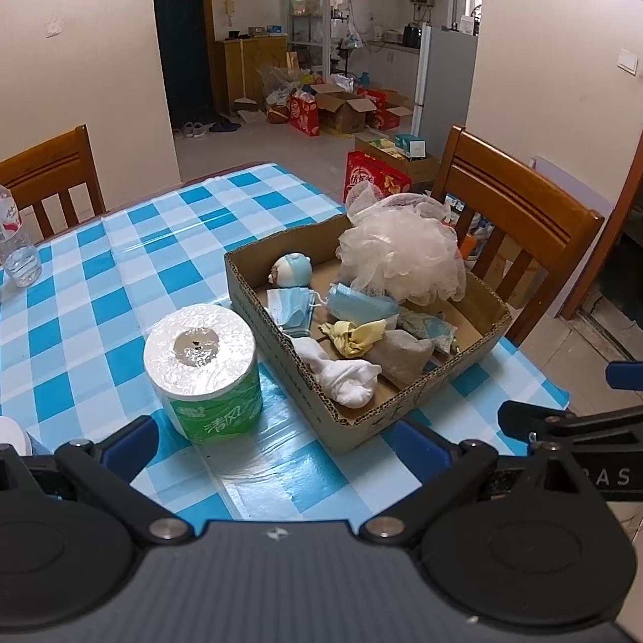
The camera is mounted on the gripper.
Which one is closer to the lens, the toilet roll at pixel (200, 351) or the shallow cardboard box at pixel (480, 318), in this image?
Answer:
the toilet roll
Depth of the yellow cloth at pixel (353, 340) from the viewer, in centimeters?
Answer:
37.7 cm
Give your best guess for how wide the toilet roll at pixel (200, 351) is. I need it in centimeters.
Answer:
8.6 cm
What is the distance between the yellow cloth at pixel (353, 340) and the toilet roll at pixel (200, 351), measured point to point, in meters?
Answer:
0.162 m
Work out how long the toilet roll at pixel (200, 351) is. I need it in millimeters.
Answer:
123 mm
